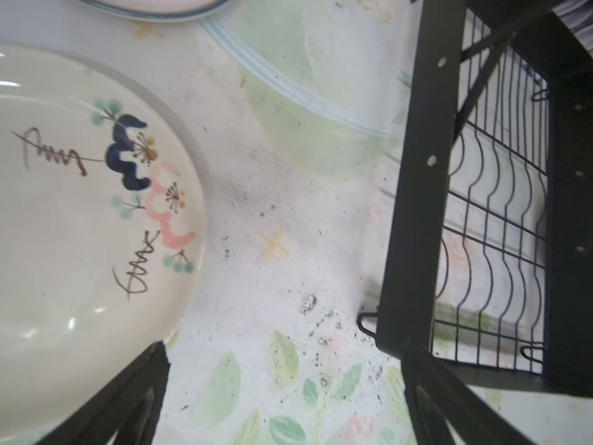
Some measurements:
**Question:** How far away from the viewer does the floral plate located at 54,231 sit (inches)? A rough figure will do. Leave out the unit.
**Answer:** 6

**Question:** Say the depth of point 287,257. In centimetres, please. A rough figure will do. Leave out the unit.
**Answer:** 22

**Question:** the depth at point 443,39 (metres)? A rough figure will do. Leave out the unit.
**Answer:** 0.23

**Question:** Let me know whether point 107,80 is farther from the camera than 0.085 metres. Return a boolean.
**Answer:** true

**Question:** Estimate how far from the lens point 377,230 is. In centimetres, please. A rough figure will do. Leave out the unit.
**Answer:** 26

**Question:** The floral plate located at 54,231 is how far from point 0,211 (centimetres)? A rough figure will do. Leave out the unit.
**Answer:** 3

